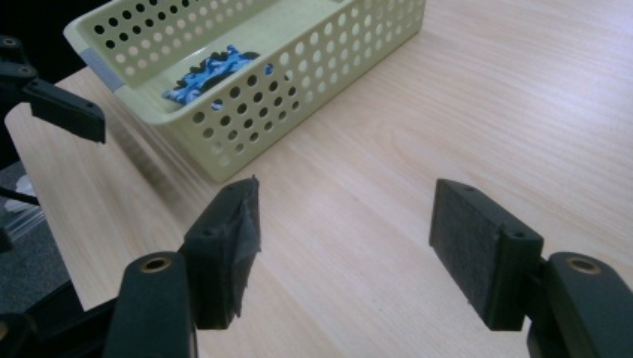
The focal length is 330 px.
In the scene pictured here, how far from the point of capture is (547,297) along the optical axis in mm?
65

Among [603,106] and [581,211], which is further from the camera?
[603,106]

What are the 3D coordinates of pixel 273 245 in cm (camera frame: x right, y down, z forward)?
(-3.0, 4.7, 22.9)

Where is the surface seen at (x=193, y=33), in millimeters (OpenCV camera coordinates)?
(-142, -169, 375)

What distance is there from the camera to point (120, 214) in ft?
0.878

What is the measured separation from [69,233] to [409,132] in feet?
0.958

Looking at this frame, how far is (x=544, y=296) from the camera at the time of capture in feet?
0.219

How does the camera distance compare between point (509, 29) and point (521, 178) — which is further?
point (509, 29)

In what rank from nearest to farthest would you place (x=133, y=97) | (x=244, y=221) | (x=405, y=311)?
1. (x=244, y=221)
2. (x=405, y=311)
3. (x=133, y=97)

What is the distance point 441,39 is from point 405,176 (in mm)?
174

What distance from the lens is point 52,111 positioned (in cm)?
17.7

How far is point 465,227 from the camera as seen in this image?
0.086 m

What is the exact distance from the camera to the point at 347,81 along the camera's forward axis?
0.300 metres

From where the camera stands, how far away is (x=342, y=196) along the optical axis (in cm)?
24.2

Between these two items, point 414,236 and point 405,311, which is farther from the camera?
point 414,236

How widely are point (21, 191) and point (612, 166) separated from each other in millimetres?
1548

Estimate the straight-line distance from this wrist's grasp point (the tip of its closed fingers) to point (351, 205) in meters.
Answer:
0.126

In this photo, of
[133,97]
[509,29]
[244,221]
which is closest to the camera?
[244,221]

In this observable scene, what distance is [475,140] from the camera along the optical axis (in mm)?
251

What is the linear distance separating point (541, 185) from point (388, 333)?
14.5cm

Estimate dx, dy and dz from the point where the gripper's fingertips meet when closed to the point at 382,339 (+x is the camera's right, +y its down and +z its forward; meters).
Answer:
(0.029, 0.085, 0.072)

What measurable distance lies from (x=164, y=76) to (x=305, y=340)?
1.061ft

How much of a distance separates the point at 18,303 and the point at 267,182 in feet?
3.920

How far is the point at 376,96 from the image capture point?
0.296m

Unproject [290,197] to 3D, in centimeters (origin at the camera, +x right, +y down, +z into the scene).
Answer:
(-2.0, 1.4, 24.9)

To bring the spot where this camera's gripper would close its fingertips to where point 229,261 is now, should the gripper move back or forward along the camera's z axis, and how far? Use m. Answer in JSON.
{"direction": "back", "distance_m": 0.040}

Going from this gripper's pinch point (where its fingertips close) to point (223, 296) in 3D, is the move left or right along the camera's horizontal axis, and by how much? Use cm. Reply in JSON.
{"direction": "left", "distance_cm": 2.9}
